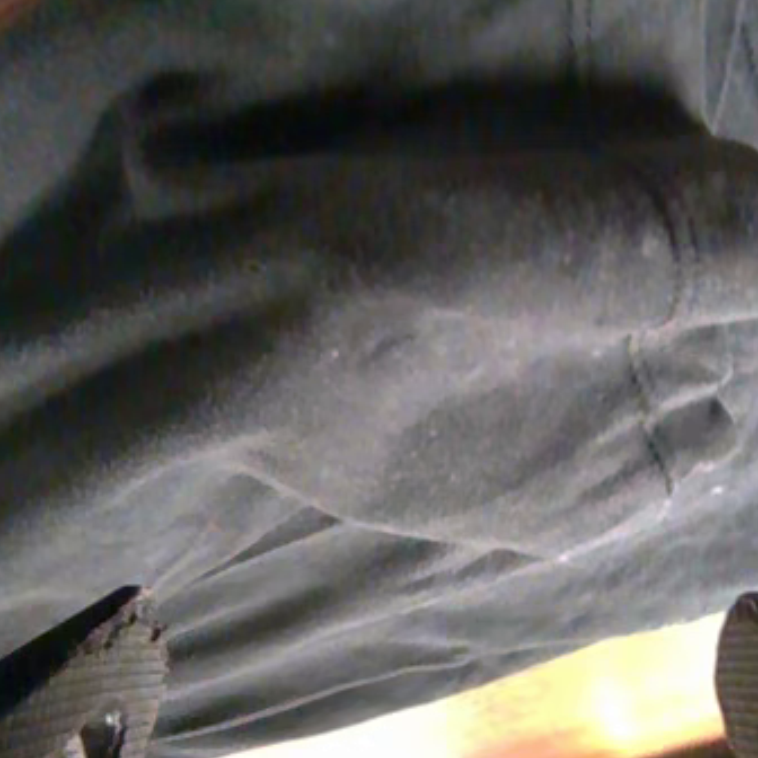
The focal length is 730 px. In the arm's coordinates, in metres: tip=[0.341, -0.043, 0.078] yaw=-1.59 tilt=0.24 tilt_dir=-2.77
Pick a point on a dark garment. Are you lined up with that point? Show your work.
Dark garment: at (314, 314)
Going straight down, the gripper lands at: (413, 356)
Offset right in the image ≈ -0.017 m
Offset up in the image ≈ 0.012 m
Image right, in the arm's axes = (cos(yaw), sin(yaw)) = (cos(-1.59), sin(-1.59)) = (-0.019, -1.000)
Image up, in the arm's axes = (-sin(yaw), cos(yaw)) = (1.000, -0.019)
Move = offset right × image right + offset up × image up = -0.017 × (-0.019, -1.000) + 0.012 × (1.000, -0.019) = (0.012, 0.017) m
Goal = tip + move = (0.341, -0.043) + (0.012, 0.017) = (0.353, -0.026) m
Distance to move = √(0.012² + 0.017²) = 0.021 m
Lined up (within 0.02 m)? 0.021 ≥ 0.02, so no
